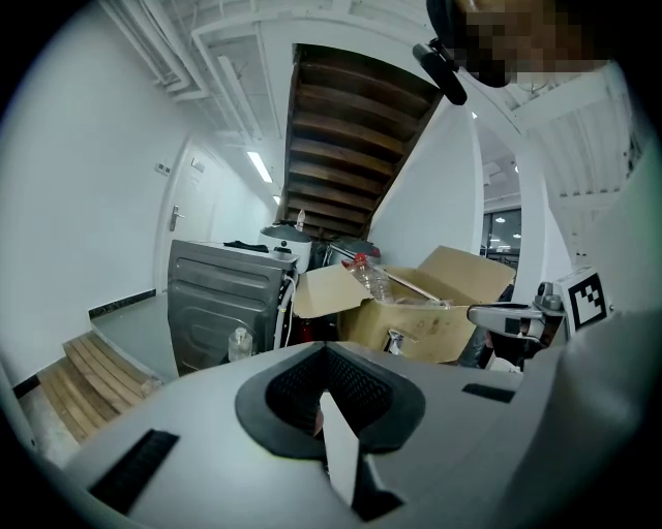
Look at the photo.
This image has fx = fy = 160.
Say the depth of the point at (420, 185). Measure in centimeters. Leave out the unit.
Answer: 133.8
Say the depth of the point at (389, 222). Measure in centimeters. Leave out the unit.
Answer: 193.1
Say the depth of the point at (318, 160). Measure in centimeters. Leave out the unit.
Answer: 160.5
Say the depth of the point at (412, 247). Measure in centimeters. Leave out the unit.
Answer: 137.5
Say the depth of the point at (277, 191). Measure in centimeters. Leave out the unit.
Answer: 451.3
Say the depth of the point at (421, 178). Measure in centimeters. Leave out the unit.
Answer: 132.4
